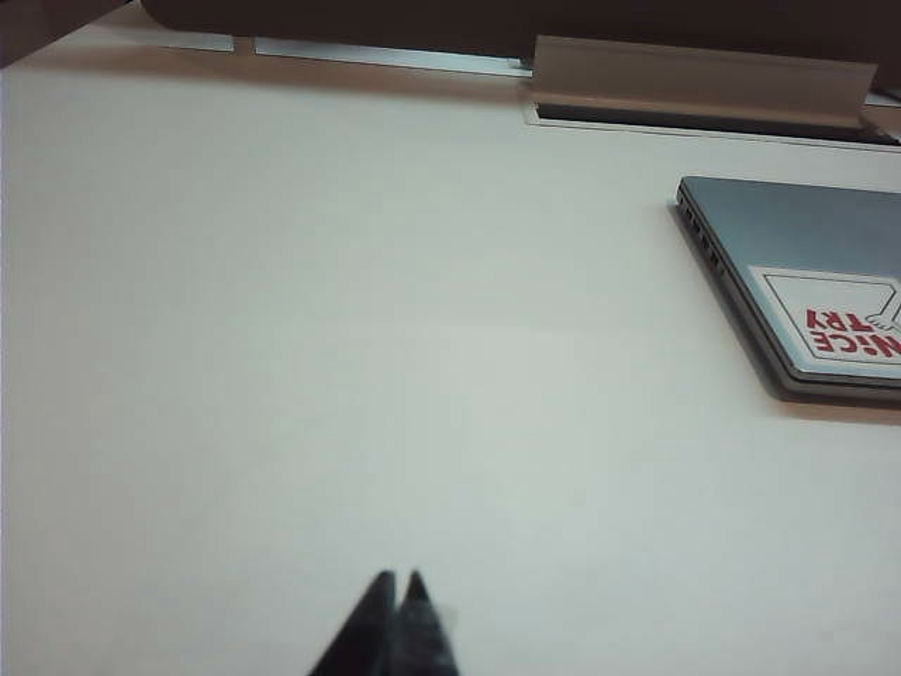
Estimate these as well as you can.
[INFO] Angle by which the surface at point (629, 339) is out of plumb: 90 degrees
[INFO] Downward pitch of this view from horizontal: 38 degrees
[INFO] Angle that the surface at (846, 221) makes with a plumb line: 90 degrees
